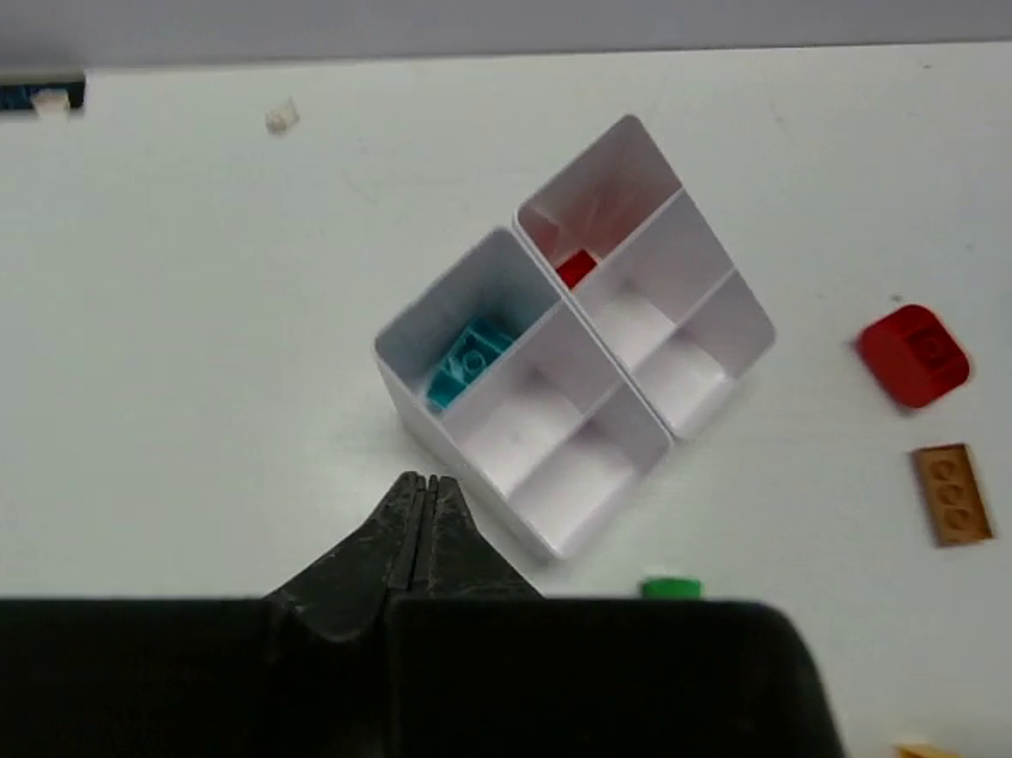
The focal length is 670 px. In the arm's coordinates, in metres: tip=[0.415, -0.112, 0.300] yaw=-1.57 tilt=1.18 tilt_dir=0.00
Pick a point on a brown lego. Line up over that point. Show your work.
Brown lego: at (953, 495)
Where the gripper would land: (449, 573)
Offset right in the picture ≈ 0.329 m
Offset up in the picture ≈ 0.048 m
Picture right, in the arm's axes = (cos(yaw), sin(yaw)) = (cos(-1.57), sin(-1.57)) = (0.001, -1.000)
Picture up, in the arm's axes = (-sin(yaw), cos(yaw)) = (1.000, 0.001)
Move = offset right * picture right + offset up * picture up = 0.329 * (0.001, -1.000) + 0.048 * (1.000, 0.001) = (0.048, -0.329) m
New position = tip + move = (0.415, -0.112) + (0.048, -0.329) = (0.463, -0.441) m
Distance to move = sqrt(0.048^2 + (-0.329)^2) = 0.332 m
Already lined up (within 0.02 m)? 0.332 >= 0.02, so no
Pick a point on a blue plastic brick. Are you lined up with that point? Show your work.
Blue plastic brick: at (478, 345)
Where the gripper would land: (449, 573)
Offset right in the picture ≈ 0.018 m
Offset up in the picture ≈ 0.129 m
Picture right, in the arm's axes = (cos(yaw), sin(yaw)) = (cos(-1.57), sin(-1.57)) = (0.001, -1.000)
Picture up, in the arm's axes = (-sin(yaw), cos(yaw)) = (1.000, 0.001)
Move = offset right * picture right + offset up * picture up = 0.018 * (0.001, -1.000) + 0.129 * (1.000, 0.001) = (0.129, -0.018) m
New position = tip + move = (0.415, -0.112) + (0.129, -0.018) = (0.544, -0.130) m
Distance to move = sqrt(0.129^2 + (-0.018)^2) = 0.130 m
Lined up (within 0.02 m)? 0.130 >= 0.02, so no
